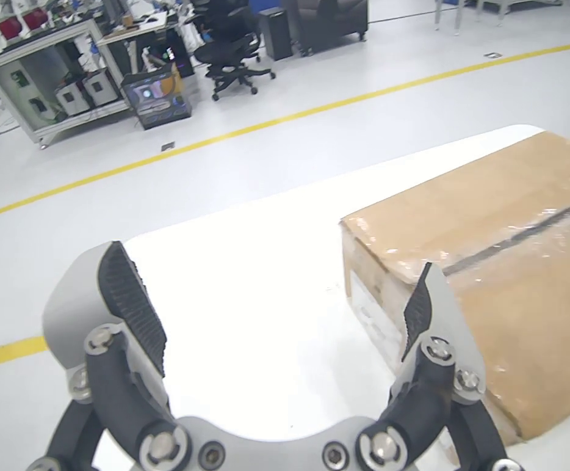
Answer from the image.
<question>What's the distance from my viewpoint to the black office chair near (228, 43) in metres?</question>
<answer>2.77 m</answer>
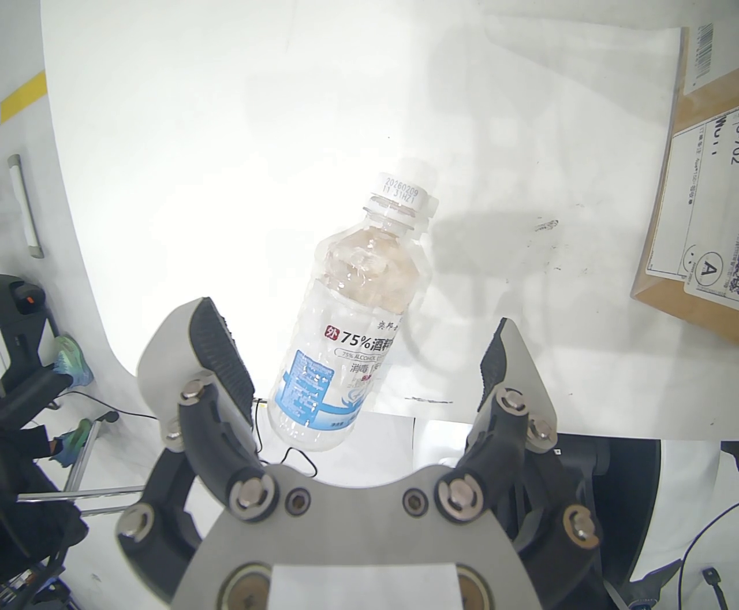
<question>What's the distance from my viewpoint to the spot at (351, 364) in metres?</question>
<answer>0.15 m</answer>
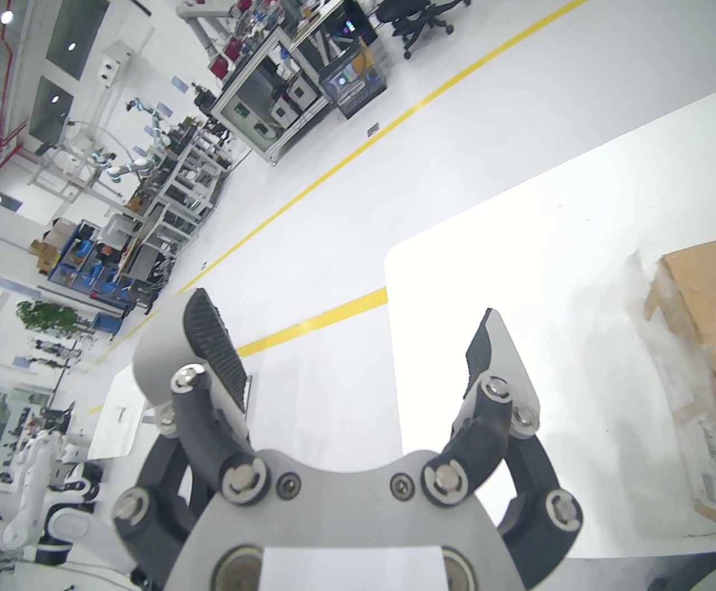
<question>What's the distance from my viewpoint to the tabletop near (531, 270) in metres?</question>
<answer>0.45 m</answer>
